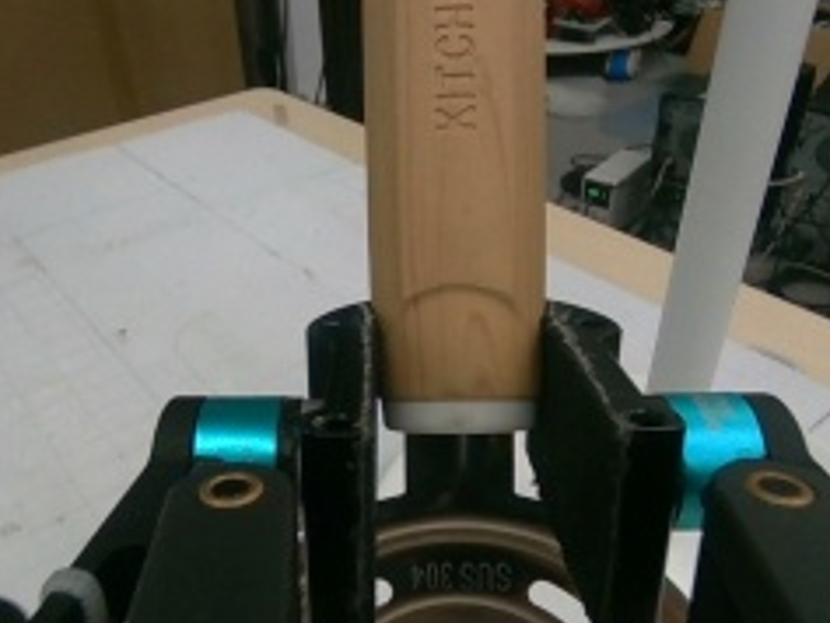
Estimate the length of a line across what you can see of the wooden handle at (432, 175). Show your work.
Physical span ≈ 2.3 cm
Opposite edges: (370, 177), (542, 174)
Span in the image = sqrt((542 - 370)^2 + (177 - 174)^2) = 172 px
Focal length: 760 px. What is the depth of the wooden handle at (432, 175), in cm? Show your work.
Distance from the camera = focal length * physical span / span in the image = 760 * 2.3 / 172 = 10.2 cm
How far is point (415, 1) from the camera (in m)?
0.097
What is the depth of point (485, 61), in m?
0.097
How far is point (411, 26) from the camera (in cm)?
9.7
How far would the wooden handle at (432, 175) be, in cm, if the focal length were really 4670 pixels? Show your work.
Distance from the camera = focal length * physical span / span in the image = 4670 * 2.3 / 172 = 62.4 cm
